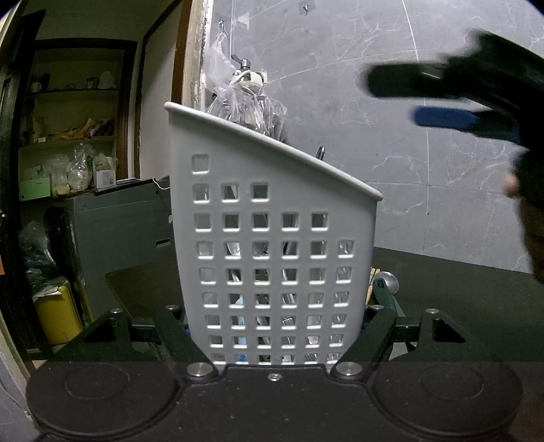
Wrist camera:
lens-to-white caddy seen at [272, 238] distance	8.9 centimetres.
the round metal spoon bowl seen at [388, 282] camera depth	31.3 centimetres.
3D distance between the white caddy seen at [272, 238] and the dark bench seen at [458, 299]	31.5 centimetres.
depth gap pixel [456, 222] vs pixel [269, 299]	31.2 centimetres.
distance camera to pixel [334, 334]	9.9 centimetres.
3D distance between pixel [252, 263] and the round metal spoon bowl seen at [388, 282]	27.8 centimetres.
closer one (pixel [252, 263], the dark bench seen at [458, 299])	Pixel [252, 263].
